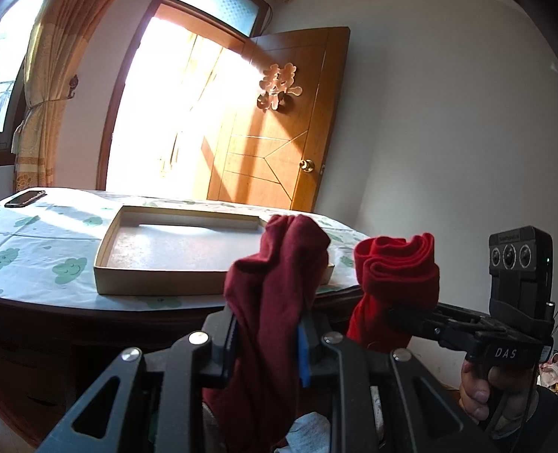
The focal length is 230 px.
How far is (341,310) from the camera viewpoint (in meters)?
0.296

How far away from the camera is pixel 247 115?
1295mm

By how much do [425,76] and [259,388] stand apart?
4.401 ft

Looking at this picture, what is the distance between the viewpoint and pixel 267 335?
3.30 inches

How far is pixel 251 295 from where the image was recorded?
0.094m

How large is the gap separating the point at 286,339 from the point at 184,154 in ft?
10.632

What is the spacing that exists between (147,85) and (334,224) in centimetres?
280.2

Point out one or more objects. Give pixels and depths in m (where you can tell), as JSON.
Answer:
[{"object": "dark phone", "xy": [25, 199]}, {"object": "dark maroon garment", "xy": [273, 299], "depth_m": 0.092}, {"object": "shallow cardboard box lid", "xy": [124, 269], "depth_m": 0.170}, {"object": "open wooden door", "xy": [284, 131], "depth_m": 1.173}]

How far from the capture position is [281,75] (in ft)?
3.743

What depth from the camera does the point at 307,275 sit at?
107 mm

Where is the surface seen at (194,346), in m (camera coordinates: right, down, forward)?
(-0.029, 0.041, 0.067)

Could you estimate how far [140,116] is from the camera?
2.215 meters

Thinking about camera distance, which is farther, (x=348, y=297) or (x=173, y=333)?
(x=348, y=297)

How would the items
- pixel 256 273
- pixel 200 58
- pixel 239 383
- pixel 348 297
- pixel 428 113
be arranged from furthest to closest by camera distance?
pixel 200 58
pixel 428 113
pixel 348 297
pixel 256 273
pixel 239 383

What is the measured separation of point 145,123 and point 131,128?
0.651 feet

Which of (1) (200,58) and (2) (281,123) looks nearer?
(2) (281,123)

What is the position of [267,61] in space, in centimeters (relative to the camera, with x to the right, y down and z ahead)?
(-5.5, -105.3, 118.1)

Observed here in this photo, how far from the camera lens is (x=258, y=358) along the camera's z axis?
81 millimetres
